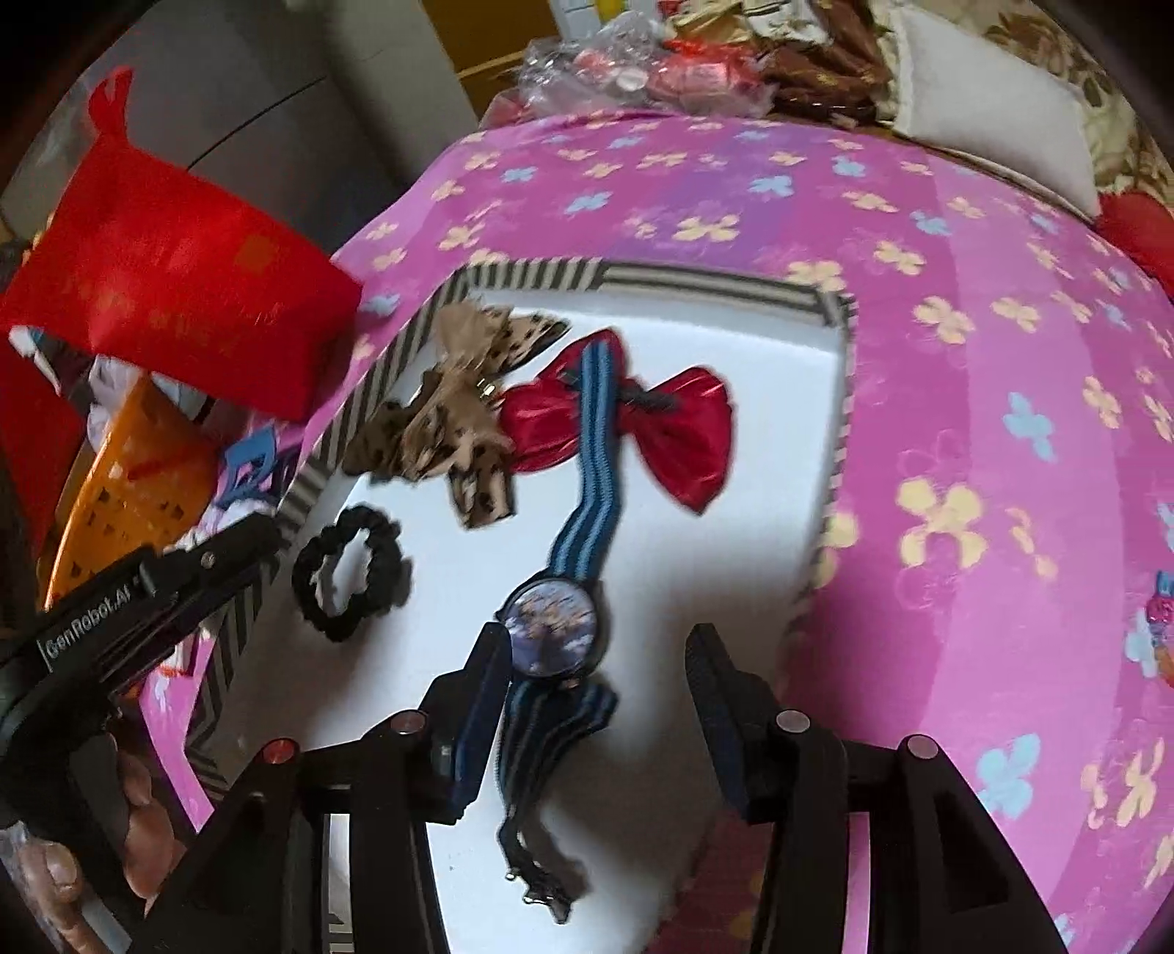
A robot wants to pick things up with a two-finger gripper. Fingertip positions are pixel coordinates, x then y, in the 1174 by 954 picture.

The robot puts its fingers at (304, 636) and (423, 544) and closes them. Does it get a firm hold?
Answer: Yes

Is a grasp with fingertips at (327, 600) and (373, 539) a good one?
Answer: No

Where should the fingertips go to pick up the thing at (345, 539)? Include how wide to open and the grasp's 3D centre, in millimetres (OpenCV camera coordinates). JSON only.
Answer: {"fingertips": [[308, 630], [395, 508]], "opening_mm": 76, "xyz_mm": [-116, 23, 194]}

